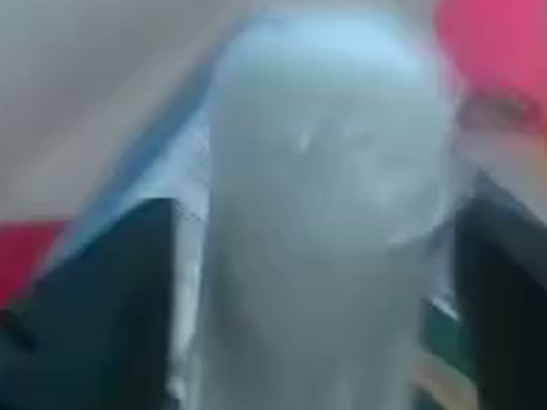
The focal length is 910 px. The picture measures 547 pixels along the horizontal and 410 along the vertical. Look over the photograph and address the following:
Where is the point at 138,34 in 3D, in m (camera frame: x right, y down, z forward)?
(-0.058, -0.073, 0.384)

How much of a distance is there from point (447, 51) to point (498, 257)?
0.287m

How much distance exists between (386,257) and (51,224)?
29.1 cm

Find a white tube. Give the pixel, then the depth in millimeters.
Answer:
[297,252], 106 millimeters

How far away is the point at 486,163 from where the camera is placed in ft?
1.258

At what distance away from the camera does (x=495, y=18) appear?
367 mm

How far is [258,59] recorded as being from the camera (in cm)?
10.5

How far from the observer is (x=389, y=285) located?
0.358ft

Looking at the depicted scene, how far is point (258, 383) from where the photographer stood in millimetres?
114

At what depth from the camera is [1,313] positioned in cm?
7.6

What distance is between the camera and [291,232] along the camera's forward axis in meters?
0.105

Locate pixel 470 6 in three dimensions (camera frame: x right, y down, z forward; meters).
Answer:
(0.081, -0.082, 0.368)

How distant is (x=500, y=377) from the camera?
0.310 feet

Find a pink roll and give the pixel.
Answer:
(492, 46)

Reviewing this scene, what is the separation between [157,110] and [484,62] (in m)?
0.140
